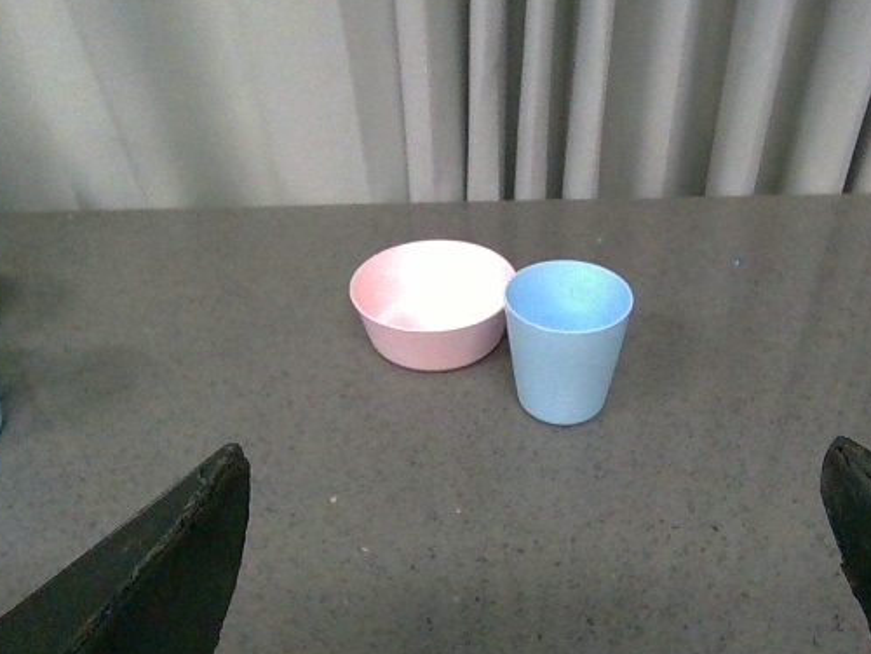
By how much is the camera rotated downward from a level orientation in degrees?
35 deg.
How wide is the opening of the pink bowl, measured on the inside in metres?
0.113 m.
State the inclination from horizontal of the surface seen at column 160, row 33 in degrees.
85 deg.
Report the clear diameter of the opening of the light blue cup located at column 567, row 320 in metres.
0.072 m.
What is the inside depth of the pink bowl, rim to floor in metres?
0.041 m.
